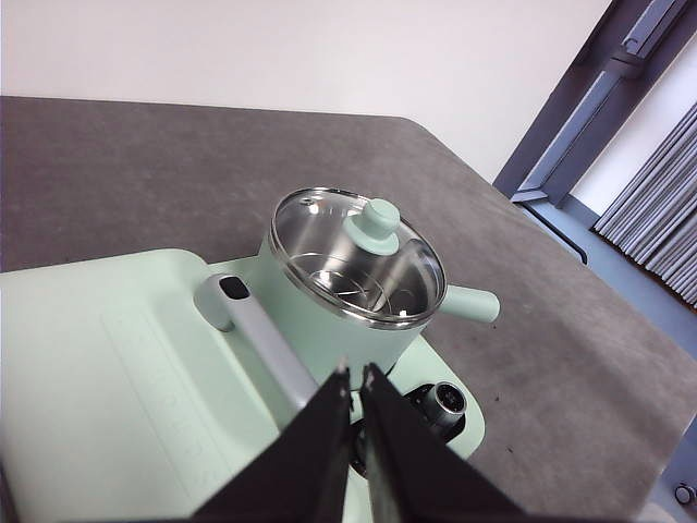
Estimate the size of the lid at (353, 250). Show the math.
Physical span ≈ 15.1 cm
Edges: (282, 201), (436, 308)
Span in the image = √((436 − 282)² + (308 − 201)²) = 188 px
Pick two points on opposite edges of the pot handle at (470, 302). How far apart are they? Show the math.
Physical span ≈ 2.9 cm
Edges: (467, 318), (473, 289)
Span in the image = √((473 − 467)² + (318 − 289)²) = 30 px
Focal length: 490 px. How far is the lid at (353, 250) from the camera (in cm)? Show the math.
Distance from the camera = focal length × physical span / span in the image = 490 × 15.1 / 188 = 39.4 cm
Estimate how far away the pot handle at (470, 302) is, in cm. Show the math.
Distance from the camera = focal length × physical span / span in the image = 490 × 2.9 / 30 = 47.4 cm
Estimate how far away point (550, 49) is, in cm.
134.3
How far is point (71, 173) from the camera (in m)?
0.545
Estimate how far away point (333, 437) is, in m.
0.088
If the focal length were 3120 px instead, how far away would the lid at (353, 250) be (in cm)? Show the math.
Distance from the camera = focal length × physical span / span in the image = 3120 × 15.1 / 188 = 250.6 cm
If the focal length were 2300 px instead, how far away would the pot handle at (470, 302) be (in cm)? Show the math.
Distance from the camera = focal length × physical span / span in the image = 2300 × 2.9 / 30 = 222.3 cm
